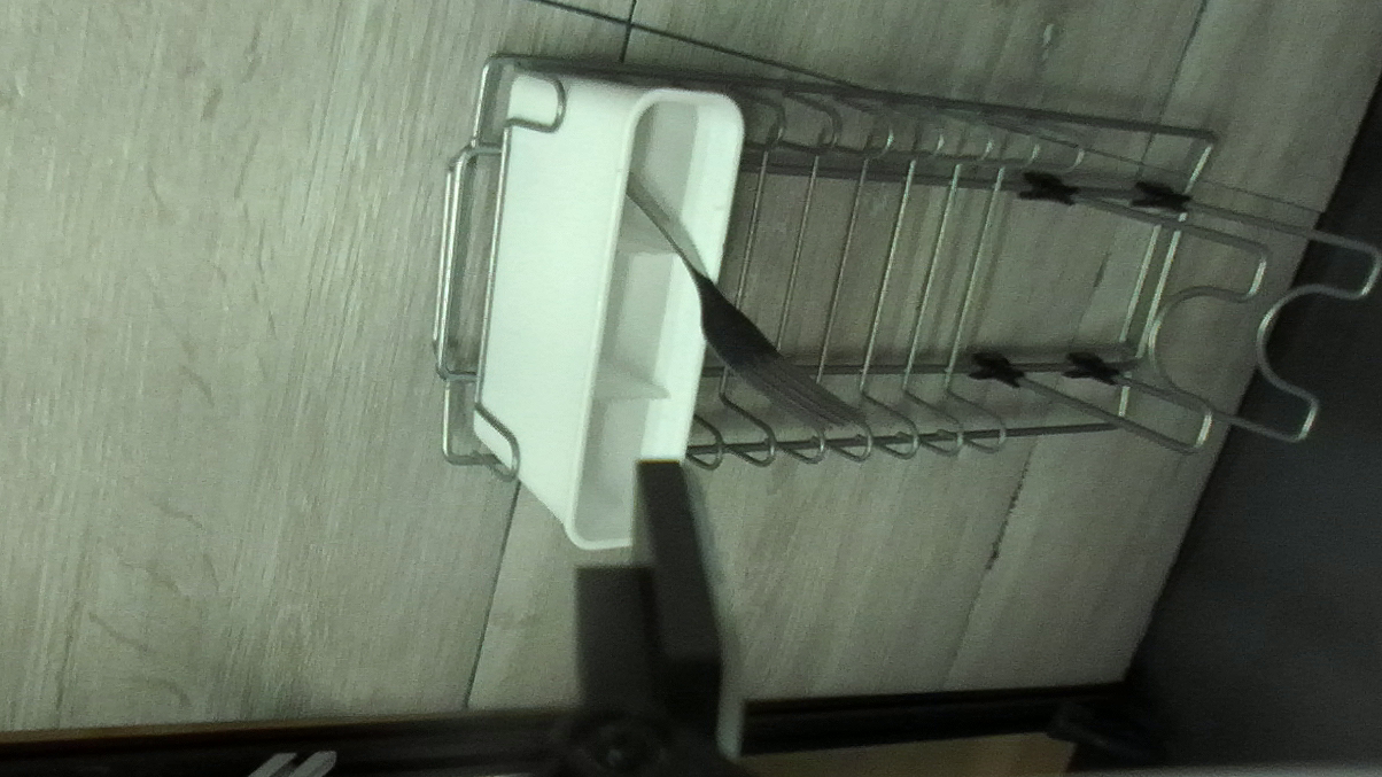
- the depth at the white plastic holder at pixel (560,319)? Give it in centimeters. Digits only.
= 42
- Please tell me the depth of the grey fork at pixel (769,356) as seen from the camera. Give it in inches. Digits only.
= 16
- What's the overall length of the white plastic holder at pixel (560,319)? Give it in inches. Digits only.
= 6
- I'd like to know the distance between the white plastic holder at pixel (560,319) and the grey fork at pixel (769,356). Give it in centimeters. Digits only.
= 7
